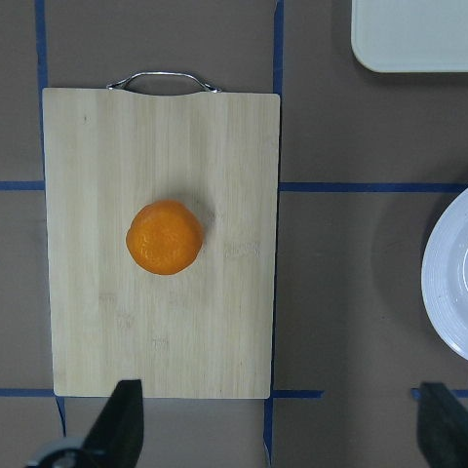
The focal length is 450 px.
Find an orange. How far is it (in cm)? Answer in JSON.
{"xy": [166, 237], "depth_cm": 42.0}
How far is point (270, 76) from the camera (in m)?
0.469
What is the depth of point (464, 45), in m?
0.464
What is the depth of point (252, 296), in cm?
50.0
